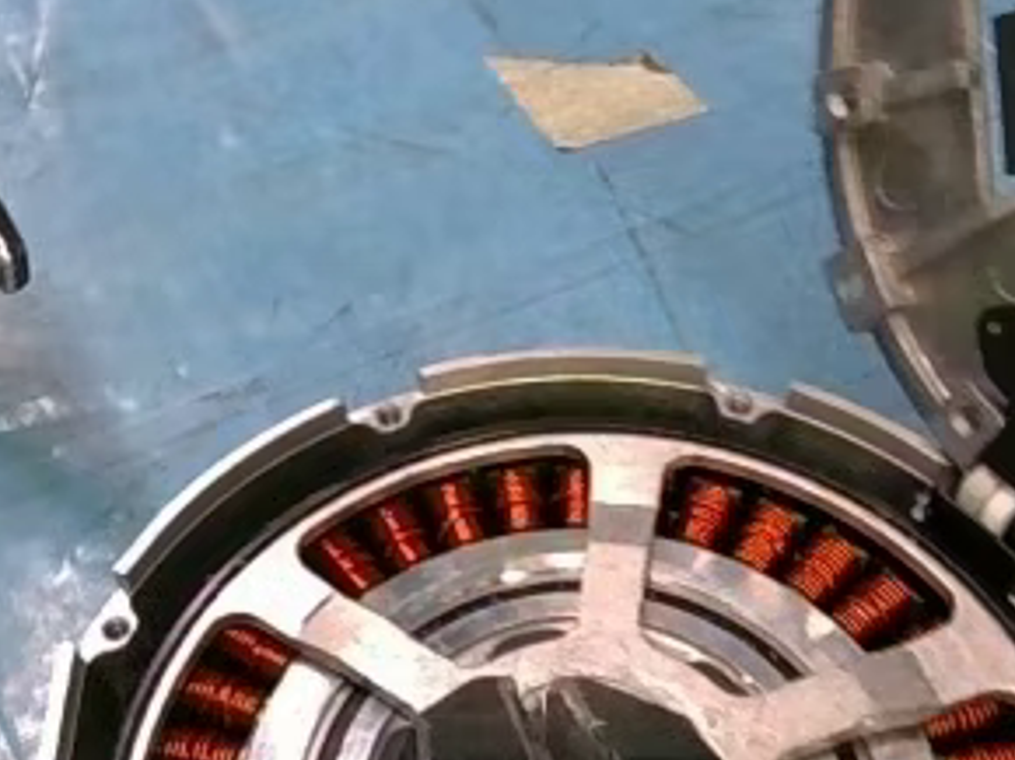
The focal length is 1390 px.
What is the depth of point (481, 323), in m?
0.19
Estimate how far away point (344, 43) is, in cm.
23.1
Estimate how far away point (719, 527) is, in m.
0.13
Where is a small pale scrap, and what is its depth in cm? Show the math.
Pixel: (582, 103)
Edges: (520, 103), (699, 99)
Size in the image = sqrt((699 - 520)^2 + (103 - 99)^2) = 179 px
Actual size ≈ 2.7 cm
Depth = focal length * actual size / size in the image = 1390 * 2.7 / 179 = 21.0 cm
